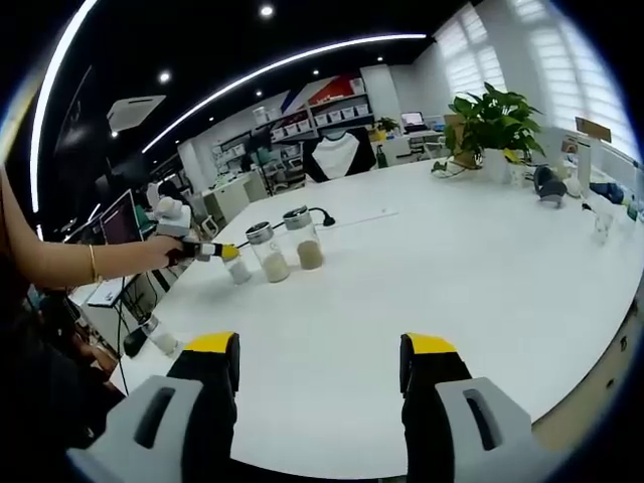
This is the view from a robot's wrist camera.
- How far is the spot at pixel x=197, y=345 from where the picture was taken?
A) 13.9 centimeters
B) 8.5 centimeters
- B)
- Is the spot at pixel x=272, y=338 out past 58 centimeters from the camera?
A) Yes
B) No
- B)
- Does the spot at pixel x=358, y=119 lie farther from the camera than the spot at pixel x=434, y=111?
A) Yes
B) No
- A)
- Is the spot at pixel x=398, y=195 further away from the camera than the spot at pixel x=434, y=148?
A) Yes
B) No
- B)
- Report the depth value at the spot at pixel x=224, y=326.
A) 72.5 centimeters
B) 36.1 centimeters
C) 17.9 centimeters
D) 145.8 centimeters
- B)
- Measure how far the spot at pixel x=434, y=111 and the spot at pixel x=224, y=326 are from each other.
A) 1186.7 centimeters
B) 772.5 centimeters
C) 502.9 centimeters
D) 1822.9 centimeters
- C)
